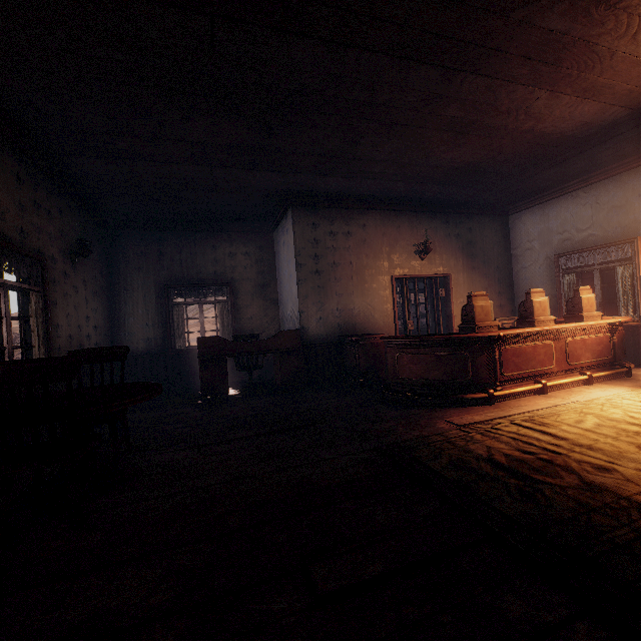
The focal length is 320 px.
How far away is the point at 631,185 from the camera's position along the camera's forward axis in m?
6.09

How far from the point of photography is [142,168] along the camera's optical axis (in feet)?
16.7

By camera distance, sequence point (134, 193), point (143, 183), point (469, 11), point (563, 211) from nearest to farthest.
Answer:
1. point (469, 11)
2. point (143, 183)
3. point (134, 193)
4. point (563, 211)

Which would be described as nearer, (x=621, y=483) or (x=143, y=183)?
(x=621, y=483)

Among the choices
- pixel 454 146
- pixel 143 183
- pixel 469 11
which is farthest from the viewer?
pixel 143 183

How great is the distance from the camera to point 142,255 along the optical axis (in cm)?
750

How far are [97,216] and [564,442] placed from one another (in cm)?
833

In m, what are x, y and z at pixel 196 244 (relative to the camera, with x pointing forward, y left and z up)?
(7.89, 3.05, 1.86)

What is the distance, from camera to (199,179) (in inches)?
220

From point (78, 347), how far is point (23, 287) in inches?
70.8

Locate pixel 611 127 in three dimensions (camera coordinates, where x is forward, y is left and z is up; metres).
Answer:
(4.90, -4.45, 2.95)

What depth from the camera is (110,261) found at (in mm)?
7289

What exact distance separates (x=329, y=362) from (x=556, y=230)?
6103 millimetres

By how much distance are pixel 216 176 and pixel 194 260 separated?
2.86 m

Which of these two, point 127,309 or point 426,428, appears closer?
point 426,428

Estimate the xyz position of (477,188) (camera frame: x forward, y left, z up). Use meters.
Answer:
(6.98, -3.42, 2.87)

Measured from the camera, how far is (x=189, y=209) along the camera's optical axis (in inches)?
274

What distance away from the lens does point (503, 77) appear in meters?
3.66

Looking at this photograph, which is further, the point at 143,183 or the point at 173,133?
the point at 143,183

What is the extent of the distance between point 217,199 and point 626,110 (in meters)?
6.71

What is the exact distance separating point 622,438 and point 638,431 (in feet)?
1.01

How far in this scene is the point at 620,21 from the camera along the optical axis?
9.96 ft

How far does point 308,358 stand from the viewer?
6648mm
